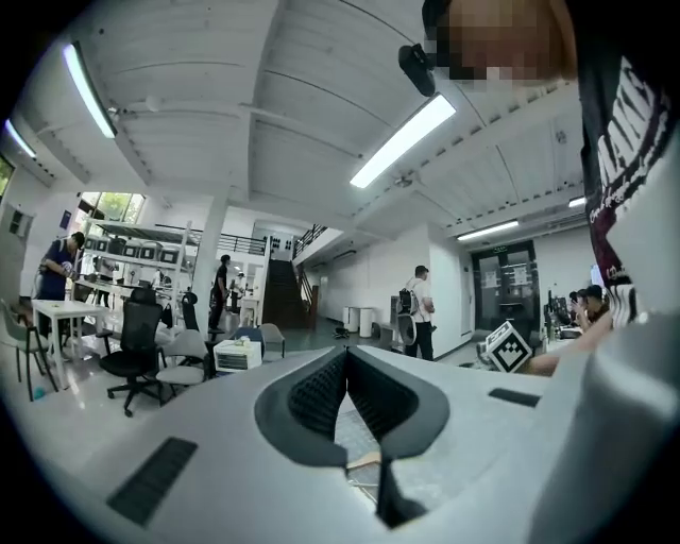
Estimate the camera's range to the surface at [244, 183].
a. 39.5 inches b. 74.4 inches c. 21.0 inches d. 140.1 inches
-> b
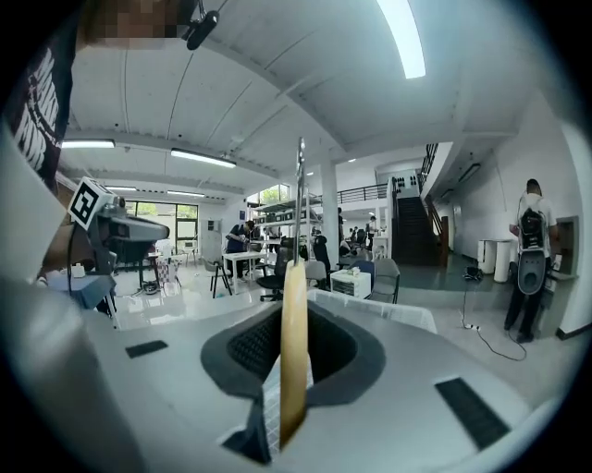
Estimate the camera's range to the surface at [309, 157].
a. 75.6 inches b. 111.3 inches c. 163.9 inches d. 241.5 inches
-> b
